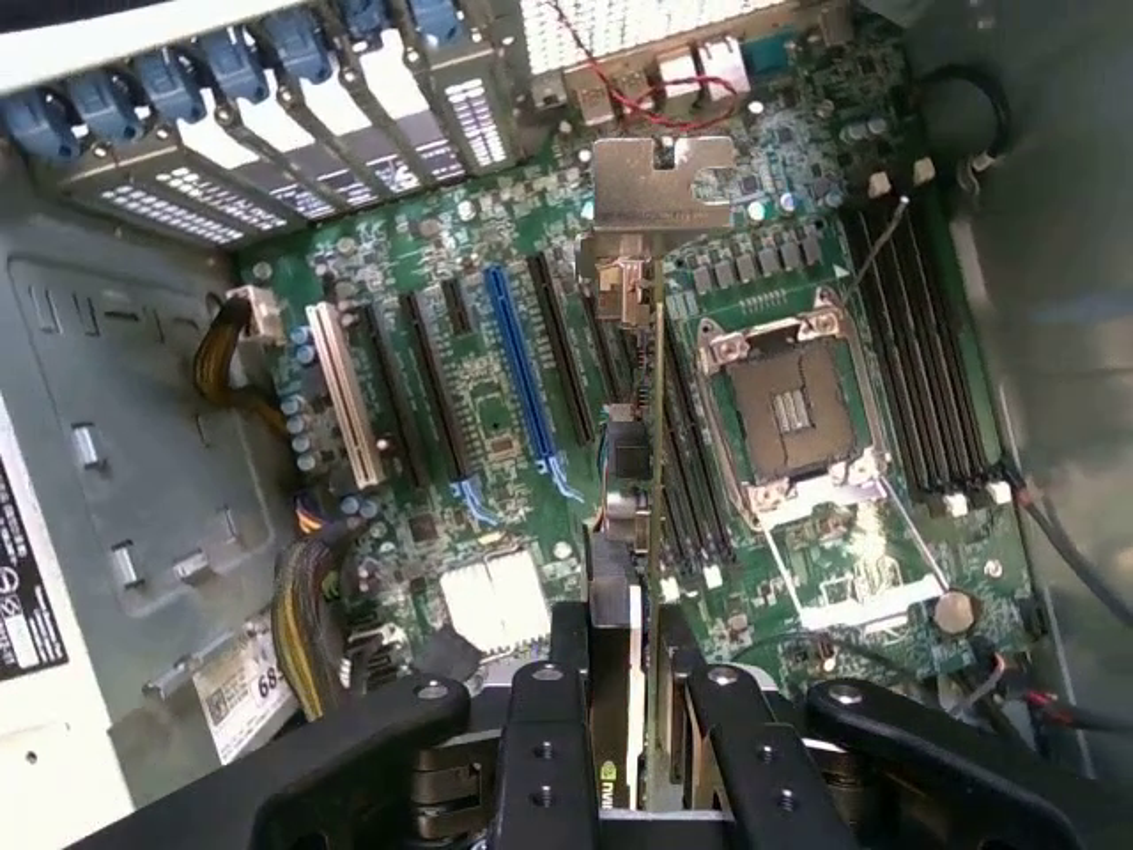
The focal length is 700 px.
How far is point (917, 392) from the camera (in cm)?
32.0
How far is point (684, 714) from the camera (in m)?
0.11
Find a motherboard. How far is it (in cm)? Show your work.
Location: (457, 379)
Opposite edges: (296, 496), (971, 326)
Size in pixels = √((971 - 296)² + (496 - 326)²) = 696 px
Actual size ≈ 31.7 cm
Depth = focal length × actual size / size in pixels = 700 × 31.7 / 696 = 31.9 cm
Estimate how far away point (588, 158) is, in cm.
30.9
